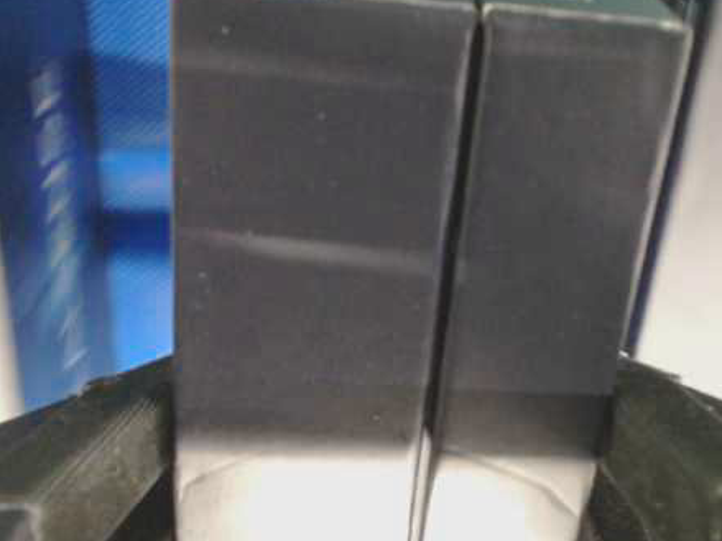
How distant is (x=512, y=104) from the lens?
109 millimetres

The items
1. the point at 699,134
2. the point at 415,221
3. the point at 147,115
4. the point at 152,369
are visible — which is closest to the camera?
the point at 415,221

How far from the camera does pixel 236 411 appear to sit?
123 millimetres

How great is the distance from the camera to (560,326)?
0.393 feet

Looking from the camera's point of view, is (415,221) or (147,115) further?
(147,115)

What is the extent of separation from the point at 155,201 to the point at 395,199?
6.28 inches

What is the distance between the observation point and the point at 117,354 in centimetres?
27.6

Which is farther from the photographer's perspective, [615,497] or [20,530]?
[615,497]

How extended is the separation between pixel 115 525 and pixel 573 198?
0.06m

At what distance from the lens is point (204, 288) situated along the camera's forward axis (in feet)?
0.39

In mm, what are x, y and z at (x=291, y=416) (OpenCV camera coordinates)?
(-8, 17, 123)

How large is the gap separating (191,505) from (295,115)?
0.165 feet

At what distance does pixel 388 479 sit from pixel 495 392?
0.02 meters

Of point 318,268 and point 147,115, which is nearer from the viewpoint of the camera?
point 318,268

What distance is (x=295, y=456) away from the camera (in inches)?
4.95

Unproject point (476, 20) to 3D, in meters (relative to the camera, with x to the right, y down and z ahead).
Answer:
(0.011, -0.024, 0.105)

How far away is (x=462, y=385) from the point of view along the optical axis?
0.12 m

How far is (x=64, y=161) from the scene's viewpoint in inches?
8.52

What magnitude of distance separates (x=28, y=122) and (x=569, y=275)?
0.11 meters

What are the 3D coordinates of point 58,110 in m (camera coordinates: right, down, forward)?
(-0.059, -0.031, 0.211)

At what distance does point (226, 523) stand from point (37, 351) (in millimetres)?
78

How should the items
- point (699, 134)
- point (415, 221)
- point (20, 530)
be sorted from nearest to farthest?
point (20, 530), point (415, 221), point (699, 134)

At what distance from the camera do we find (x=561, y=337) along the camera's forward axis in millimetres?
121
